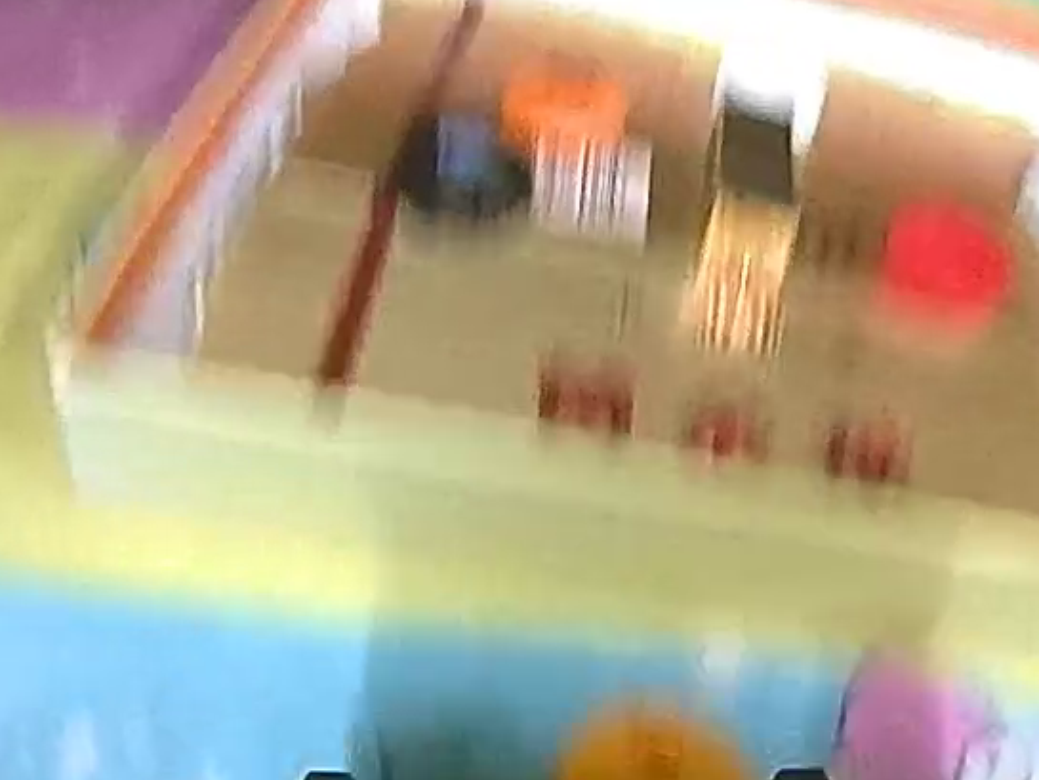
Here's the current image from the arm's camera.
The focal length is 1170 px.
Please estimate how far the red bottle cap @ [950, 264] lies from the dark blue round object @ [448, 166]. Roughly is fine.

114mm

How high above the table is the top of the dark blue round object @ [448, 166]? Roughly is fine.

18mm

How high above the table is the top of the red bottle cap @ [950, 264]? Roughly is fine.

15mm

